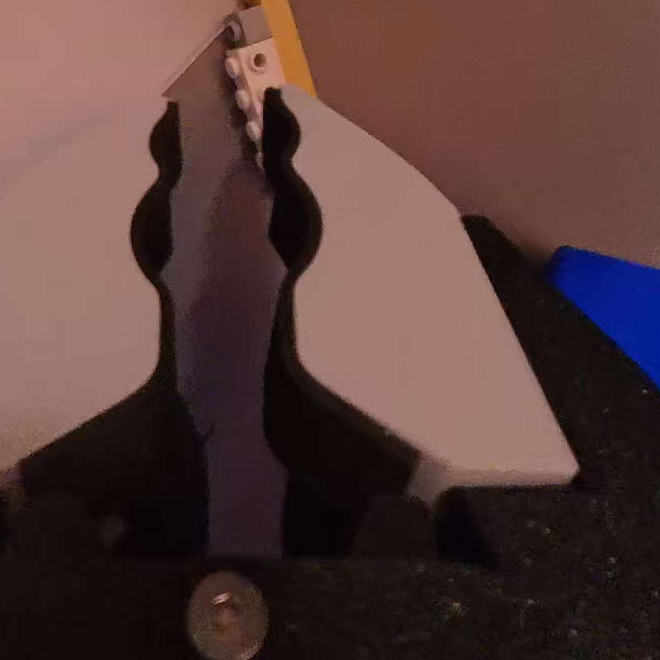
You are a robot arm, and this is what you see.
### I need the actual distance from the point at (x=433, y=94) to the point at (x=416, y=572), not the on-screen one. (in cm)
I'd say 14.1 cm.

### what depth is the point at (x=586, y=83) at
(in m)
I'd estimate 0.189 m.

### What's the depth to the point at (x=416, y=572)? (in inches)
The point at (x=416, y=572) sits about 2.4 in away.

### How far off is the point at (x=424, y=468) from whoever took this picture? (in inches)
2.8 in.

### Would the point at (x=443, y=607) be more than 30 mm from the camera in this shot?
Yes

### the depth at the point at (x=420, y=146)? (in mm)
Estimated at 178 mm.

